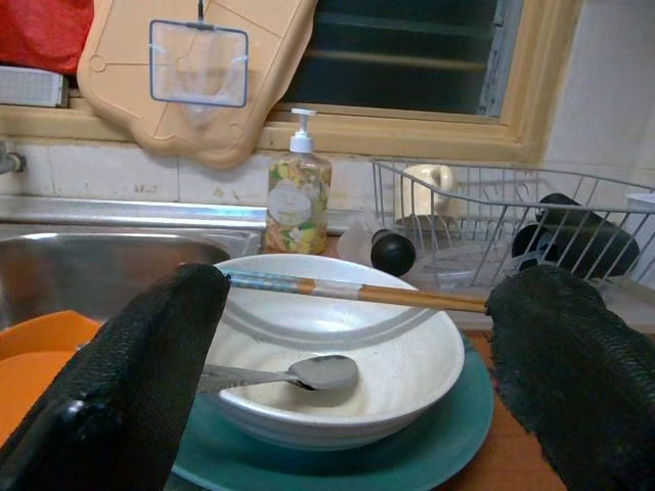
Of the spot at [144, 476] and the spot at [108, 228], which lies nearer to the camera?
spot at [144, 476]

Give me the range from the camera to the spot at [652, 29]. Use inches. Number only.
24.1

What's the distance to the spot at [497, 358] from the camera position? Use inches. Number only.
3.5

Distance of the spot at [560, 351] from the lens? Use inches. Number only.
2.8

What's the range from the camera to the spot at [508, 177]? Use inches. Number only.
25.7

does the spot at [299, 74] sit further than 10 inches away from the lens
yes

